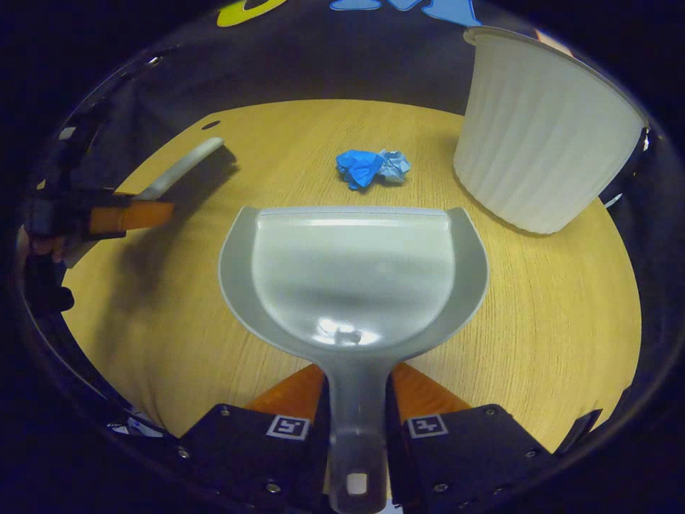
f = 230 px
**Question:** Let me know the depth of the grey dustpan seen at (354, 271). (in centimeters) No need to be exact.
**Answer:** Roughly 17 cm.

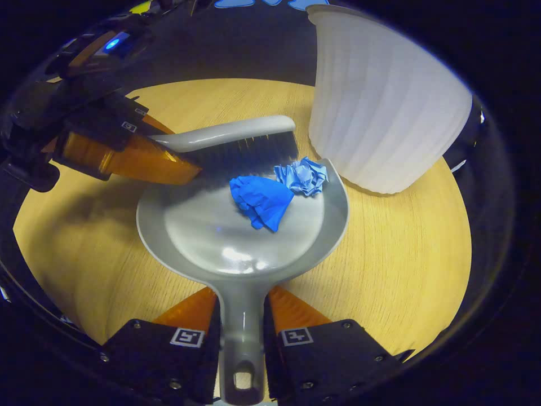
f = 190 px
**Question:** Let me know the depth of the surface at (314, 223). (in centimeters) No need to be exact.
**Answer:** Roughly 17 cm.

